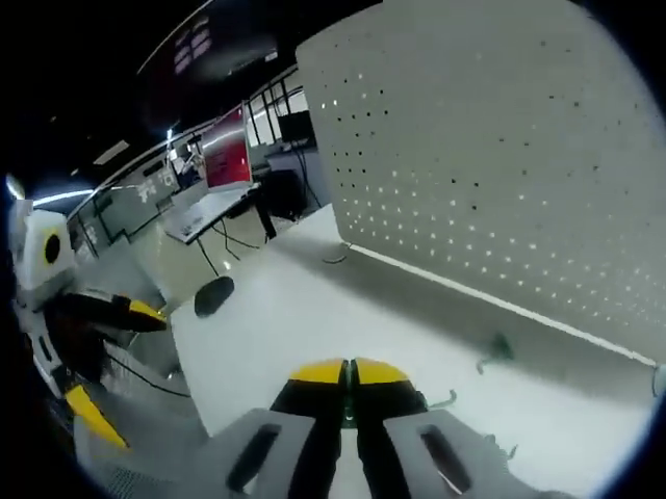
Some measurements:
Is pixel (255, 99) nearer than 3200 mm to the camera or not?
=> No.
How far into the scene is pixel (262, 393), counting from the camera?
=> 215 mm.
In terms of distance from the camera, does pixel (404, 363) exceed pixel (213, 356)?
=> No.
